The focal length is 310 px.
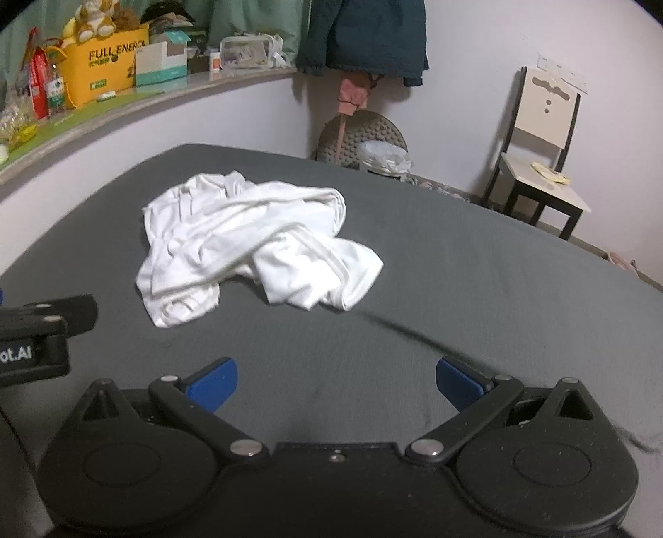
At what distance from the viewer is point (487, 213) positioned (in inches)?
22.41

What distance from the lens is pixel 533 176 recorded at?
111.1 cm

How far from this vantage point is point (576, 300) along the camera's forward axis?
41.9cm

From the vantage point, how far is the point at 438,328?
33.7 centimetres

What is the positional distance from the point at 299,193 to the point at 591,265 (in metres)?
0.62

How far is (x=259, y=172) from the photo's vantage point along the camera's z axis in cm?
55.6

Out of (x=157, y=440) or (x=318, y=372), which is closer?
(x=157, y=440)

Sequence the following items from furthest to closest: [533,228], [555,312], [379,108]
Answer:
[379,108] → [533,228] → [555,312]

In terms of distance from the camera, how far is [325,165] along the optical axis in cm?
61.4

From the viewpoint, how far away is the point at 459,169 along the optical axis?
5.006ft

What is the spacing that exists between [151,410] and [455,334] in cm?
32.2

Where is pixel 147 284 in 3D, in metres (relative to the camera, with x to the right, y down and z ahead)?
(-0.214, -0.003, 0.296)

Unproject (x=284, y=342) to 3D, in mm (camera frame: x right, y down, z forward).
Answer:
(-56, 54, 300)

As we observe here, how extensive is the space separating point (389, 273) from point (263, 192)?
0.19 m

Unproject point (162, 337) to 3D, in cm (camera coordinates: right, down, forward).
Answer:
(-18.3, 5.1, 27.8)

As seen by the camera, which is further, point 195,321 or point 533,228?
point 533,228

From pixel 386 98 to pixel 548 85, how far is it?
863 millimetres

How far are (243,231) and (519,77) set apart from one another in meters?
1.60

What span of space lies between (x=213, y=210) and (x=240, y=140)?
76.1 cm

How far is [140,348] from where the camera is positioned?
0.865ft

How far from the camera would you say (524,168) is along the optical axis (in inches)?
45.64

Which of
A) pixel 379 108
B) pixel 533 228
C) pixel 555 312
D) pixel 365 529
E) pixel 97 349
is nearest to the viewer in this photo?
pixel 365 529

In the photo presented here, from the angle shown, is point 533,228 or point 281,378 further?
point 533,228
